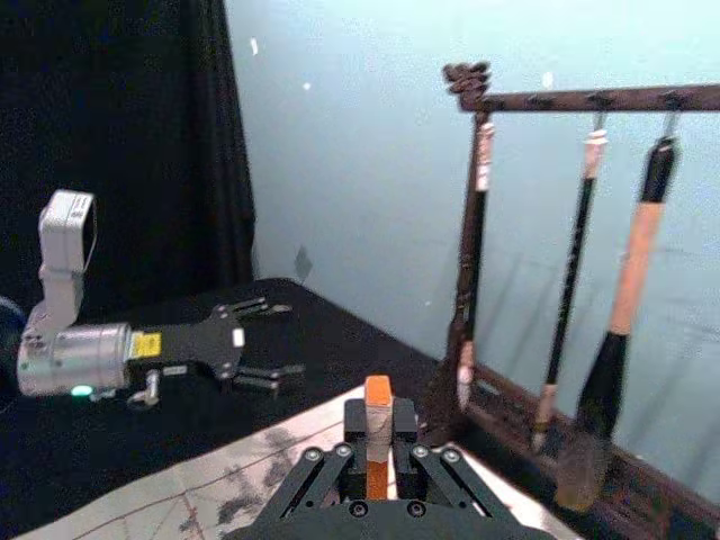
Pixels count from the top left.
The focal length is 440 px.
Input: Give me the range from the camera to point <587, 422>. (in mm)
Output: 290 mm
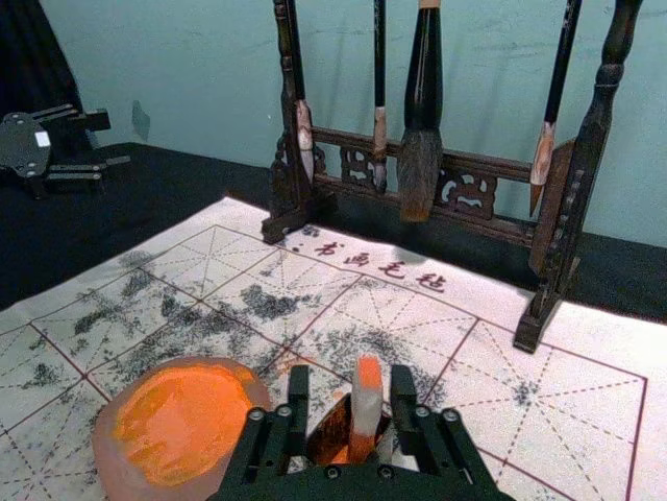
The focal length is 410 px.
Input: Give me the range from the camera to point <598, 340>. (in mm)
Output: 267 mm
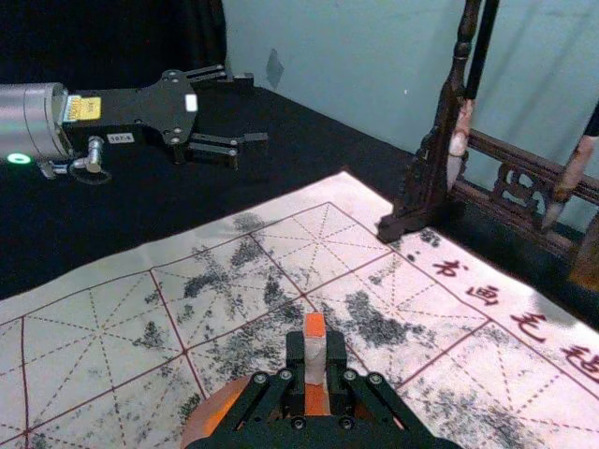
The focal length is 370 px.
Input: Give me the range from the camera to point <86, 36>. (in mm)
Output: 733 mm
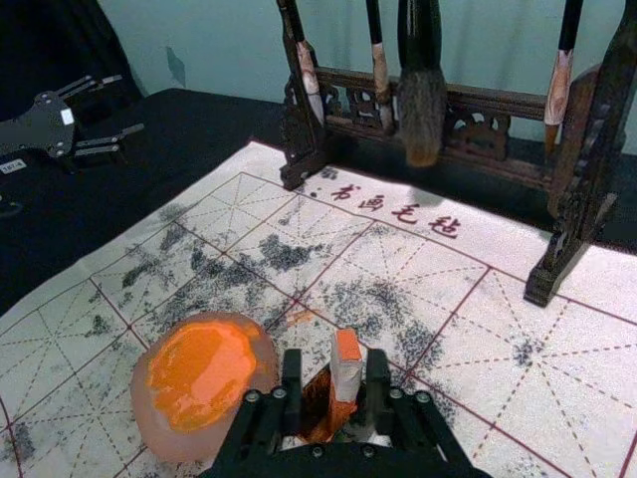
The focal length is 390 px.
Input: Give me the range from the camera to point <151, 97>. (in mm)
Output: 786 mm
